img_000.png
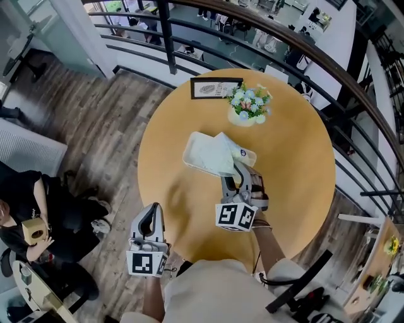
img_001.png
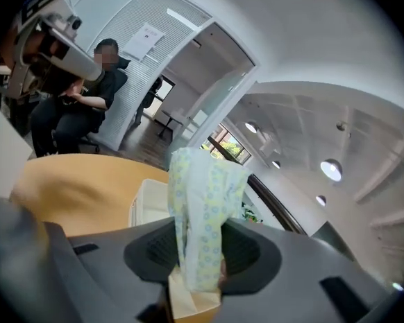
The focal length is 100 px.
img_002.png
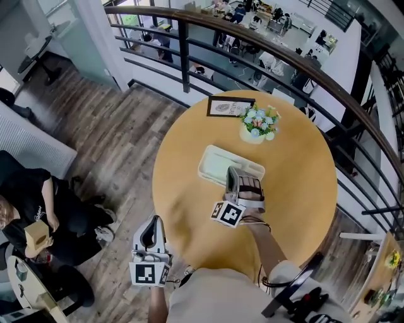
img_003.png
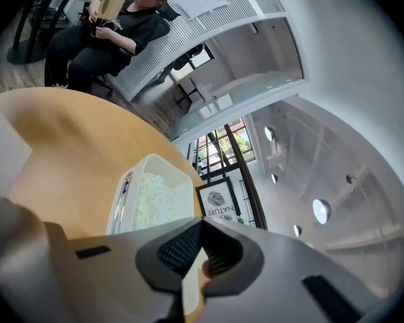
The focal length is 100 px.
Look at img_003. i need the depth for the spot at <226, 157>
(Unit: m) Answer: Around 5.99 meters
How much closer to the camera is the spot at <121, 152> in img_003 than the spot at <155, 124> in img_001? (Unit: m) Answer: 3.40 meters
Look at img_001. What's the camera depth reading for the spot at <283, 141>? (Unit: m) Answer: Around 4.04 meters
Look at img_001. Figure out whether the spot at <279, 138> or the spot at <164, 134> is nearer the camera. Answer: The spot at <164, 134>
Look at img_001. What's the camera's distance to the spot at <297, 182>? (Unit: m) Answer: Around 4.00 meters
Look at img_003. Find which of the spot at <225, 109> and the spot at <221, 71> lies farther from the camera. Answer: The spot at <221, 71>
